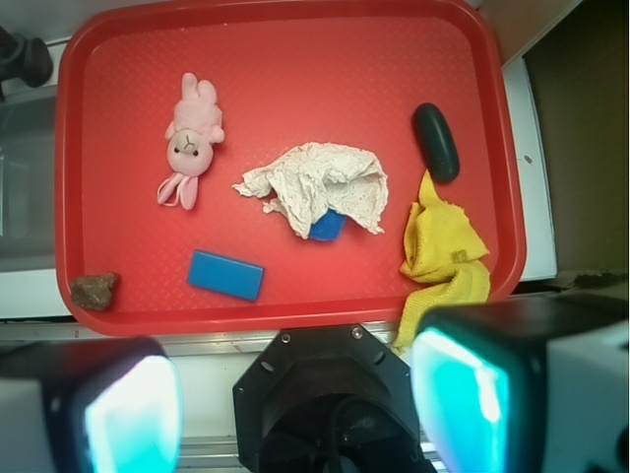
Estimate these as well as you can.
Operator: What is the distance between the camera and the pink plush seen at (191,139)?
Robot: Around 10 inches
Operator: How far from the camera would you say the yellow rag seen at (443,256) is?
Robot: Around 11 inches
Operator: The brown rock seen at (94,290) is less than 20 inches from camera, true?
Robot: Yes
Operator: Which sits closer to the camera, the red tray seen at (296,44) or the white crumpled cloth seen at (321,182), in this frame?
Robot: The white crumpled cloth
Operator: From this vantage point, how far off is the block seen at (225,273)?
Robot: Around 11 inches
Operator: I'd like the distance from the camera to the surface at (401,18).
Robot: Around 12 inches
